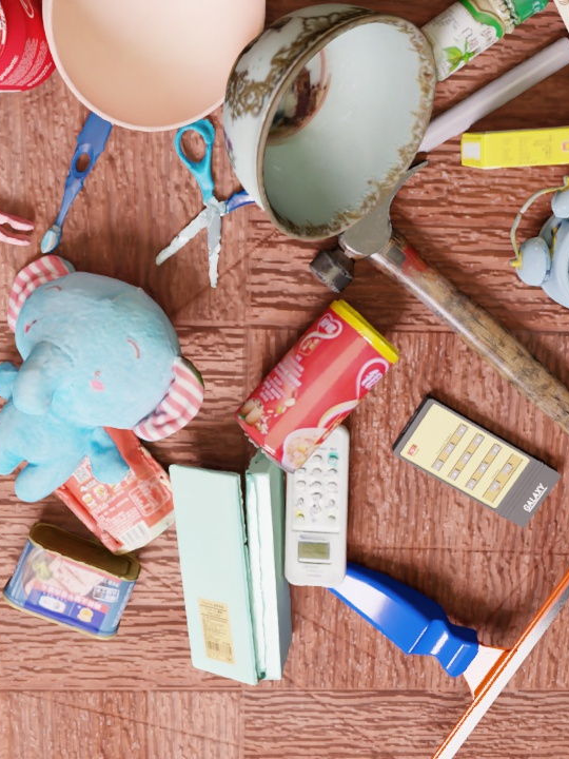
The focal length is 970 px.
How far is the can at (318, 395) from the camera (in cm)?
73.9
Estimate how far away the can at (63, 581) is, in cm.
79.3
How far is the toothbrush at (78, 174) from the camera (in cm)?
71.7
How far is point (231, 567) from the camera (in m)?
0.749
